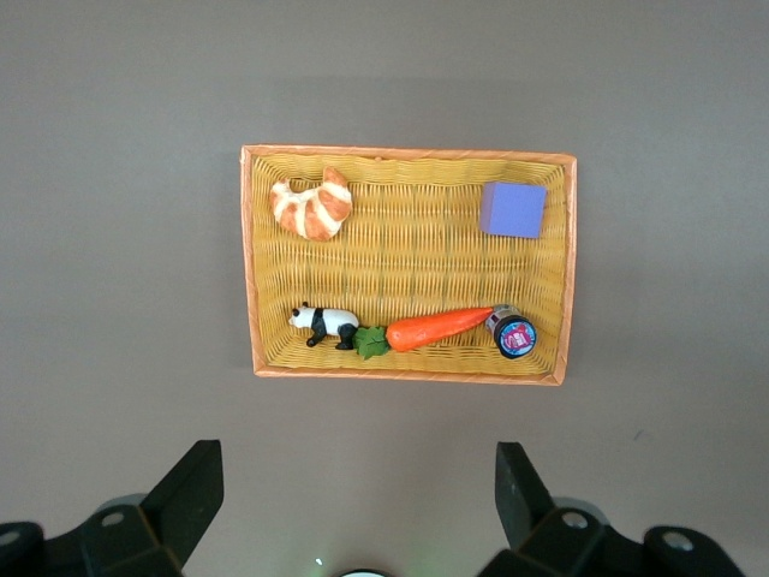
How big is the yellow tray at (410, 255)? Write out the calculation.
True size: about 39.5 cm
Edges: (245, 260), (573, 268)
Size in pixels = sqrt((573 - 245)^2 + (268 - 260)^2) = 328 px
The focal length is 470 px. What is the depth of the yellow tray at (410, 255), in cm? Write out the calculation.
Depth = focal length * true size / size in pixels = 470 * 39.5 / 328 = 56.6 cm
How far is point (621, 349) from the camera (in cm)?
64.3
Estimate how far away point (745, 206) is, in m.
0.607
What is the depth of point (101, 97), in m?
0.594
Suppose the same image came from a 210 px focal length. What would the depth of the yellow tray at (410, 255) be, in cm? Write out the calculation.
Depth = focal length * true size / size in pixels = 210 * 39.5 / 328 = 25.3 cm
